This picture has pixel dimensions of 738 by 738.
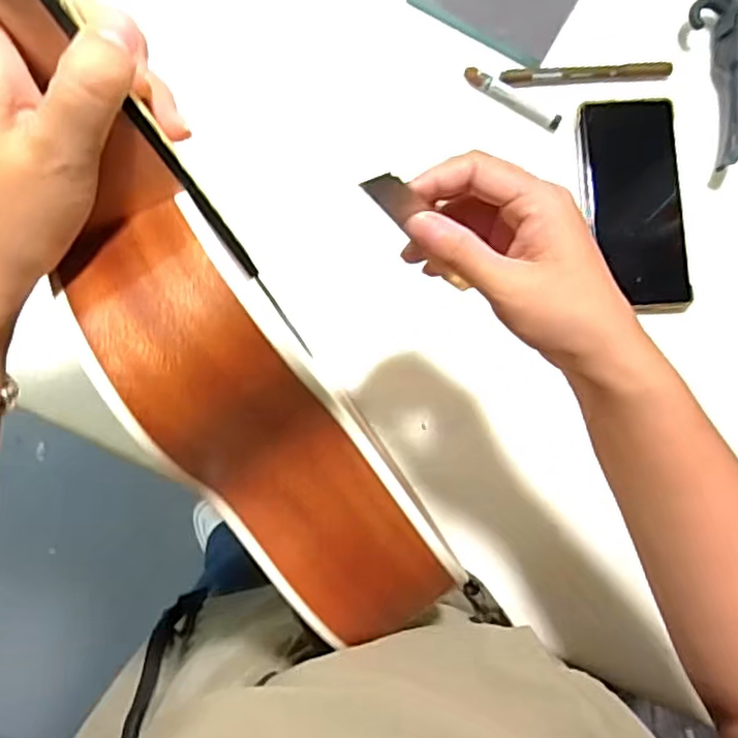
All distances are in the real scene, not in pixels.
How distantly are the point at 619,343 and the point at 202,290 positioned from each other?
179 millimetres

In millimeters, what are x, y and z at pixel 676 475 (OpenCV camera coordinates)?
(136, 47, 304)

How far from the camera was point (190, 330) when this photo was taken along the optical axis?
8.67 inches

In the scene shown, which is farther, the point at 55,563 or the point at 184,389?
the point at 55,563

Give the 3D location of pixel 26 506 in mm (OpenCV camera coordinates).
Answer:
(-592, 238, 1127)

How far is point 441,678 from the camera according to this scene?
10.61 inches

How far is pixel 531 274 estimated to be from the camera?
11.43 inches

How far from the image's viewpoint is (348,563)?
30.7cm

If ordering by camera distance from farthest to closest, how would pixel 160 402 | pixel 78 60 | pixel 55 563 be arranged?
1. pixel 55 563
2. pixel 160 402
3. pixel 78 60

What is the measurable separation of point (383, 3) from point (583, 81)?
0.560 ft

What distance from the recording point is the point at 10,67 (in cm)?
19.4

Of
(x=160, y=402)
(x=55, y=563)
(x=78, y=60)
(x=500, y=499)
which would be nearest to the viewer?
(x=78, y=60)

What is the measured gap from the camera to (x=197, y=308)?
0.721 ft

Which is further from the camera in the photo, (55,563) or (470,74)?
(55,563)

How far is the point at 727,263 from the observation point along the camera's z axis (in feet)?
1.727

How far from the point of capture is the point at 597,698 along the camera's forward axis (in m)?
0.251

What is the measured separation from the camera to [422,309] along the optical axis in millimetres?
587

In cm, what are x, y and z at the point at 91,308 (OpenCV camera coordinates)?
(-9.5, -2.1, 22.3)

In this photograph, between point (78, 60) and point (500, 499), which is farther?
point (500, 499)

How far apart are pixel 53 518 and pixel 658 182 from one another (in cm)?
107.9

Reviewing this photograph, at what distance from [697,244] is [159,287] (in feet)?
1.480

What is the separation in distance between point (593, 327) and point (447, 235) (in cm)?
7.6

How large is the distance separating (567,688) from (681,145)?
437 mm
